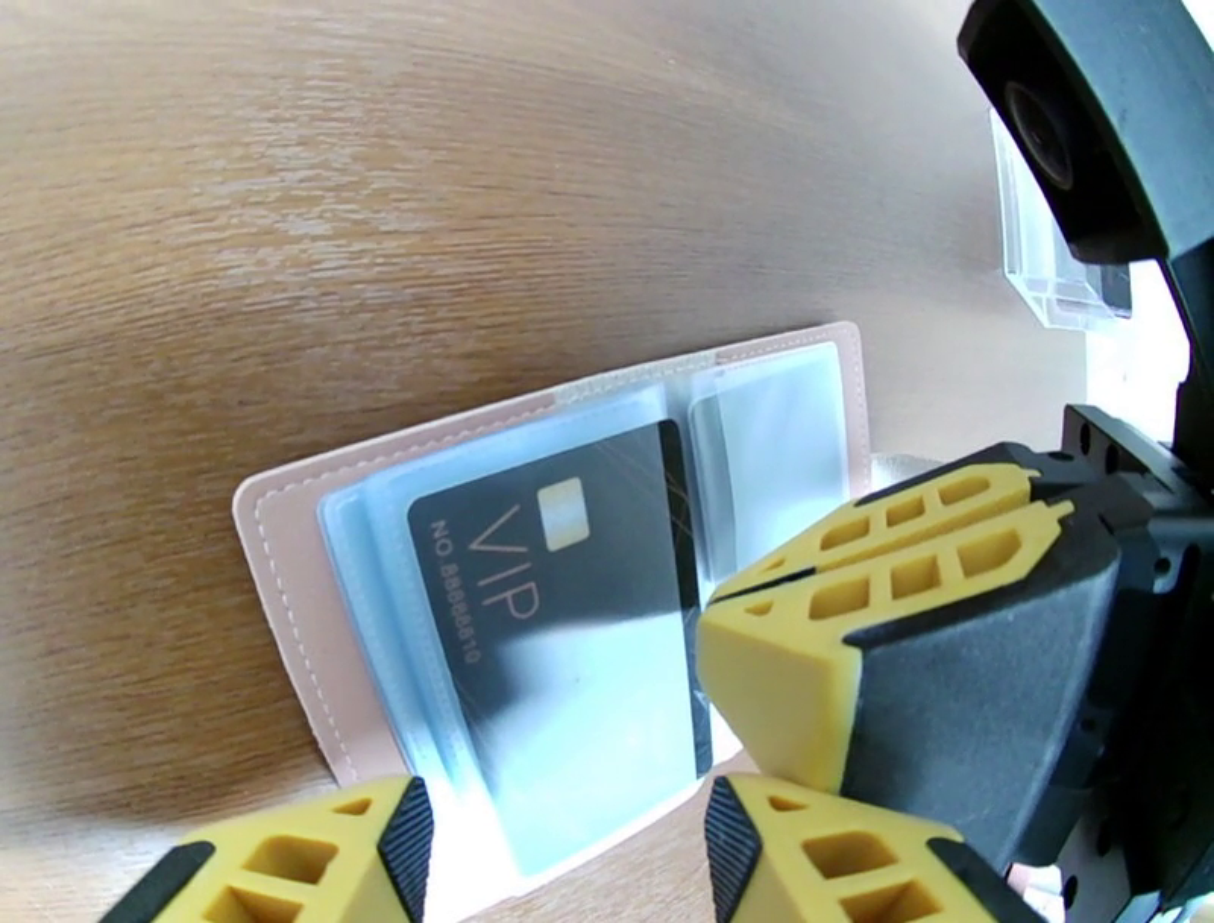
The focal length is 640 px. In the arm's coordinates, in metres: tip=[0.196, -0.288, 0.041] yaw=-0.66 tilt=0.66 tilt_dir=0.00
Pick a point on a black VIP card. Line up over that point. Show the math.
Black VIP card: at (553, 585)
Where the gripper would land: (507, 722)
Error right in the picture ≈ 0.010 m
Error up in the picture ≈ 0.027 m
Picture right, in the arm's axes = (cos(yaw), sin(yaw)) = (cos(-0.66), sin(-0.66)) = (0.790, -0.613)
Picture up, in the arm's axes = (-sin(yaw), cos(yaw)) = (0.613, 0.790)
Move = error right * picture right + error up * picture up = 0.010 * (0.790, -0.613) + 0.027 * (0.613, 0.790) = (0.024, 0.015) m
Target = tip + move = (0.196, -0.288) + (0.024, 0.015) = (0.220, -0.273) m
Length of the move = sqrt(0.024^2 + 0.015^2) = 0.028 m
Lined up to begin with (within 0.02 m)? 0.028 >= 0.02, so no
